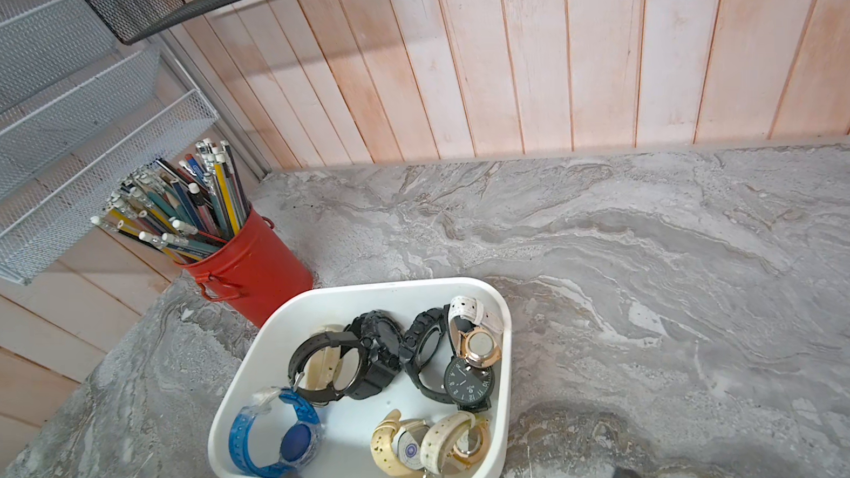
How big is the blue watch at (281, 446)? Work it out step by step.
Physical span ≈ 6.4 cm
Edge pixels: (253, 405), (297, 470)
Span in the image = √((297 - 253)² + (470 - 405)²) = 78 px
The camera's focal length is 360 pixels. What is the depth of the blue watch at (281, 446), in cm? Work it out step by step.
Depth = focal length × physical span / span in the image = 360 × 6.4 / 78 = 29.5 cm
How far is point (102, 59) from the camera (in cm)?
51.3
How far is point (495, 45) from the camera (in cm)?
43.7
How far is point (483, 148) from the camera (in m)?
0.540
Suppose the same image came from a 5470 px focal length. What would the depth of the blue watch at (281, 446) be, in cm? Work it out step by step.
Depth = focal length × physical span / span in the image = 5470 × 6.4 / 78 = 448.8 cm
